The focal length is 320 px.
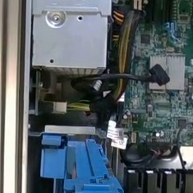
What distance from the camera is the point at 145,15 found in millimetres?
424

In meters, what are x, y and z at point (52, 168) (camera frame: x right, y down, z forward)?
(-0.039, 0.064, 0.283)

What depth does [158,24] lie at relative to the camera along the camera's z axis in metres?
0.428

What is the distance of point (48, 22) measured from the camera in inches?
10.79

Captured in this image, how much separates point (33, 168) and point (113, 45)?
182 millimetres

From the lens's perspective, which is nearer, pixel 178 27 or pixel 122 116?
pixel 122 116

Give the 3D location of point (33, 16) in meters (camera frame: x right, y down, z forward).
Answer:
(-0.053, -0.067, 0.273)

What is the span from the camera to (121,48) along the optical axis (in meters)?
0.344

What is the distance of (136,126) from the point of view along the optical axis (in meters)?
0.427

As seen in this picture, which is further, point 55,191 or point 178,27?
point 178,27

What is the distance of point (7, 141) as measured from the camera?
1.425ft

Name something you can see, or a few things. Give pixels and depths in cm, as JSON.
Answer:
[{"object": "power supply", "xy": [70, 30], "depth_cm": 27.4}]

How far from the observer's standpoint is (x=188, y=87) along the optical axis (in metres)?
0.430

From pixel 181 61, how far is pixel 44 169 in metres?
0.233

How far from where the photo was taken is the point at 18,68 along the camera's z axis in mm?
436

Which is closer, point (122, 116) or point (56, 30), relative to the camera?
point (56, 30)

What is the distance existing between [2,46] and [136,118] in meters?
0.205

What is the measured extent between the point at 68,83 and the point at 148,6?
0.460 ft
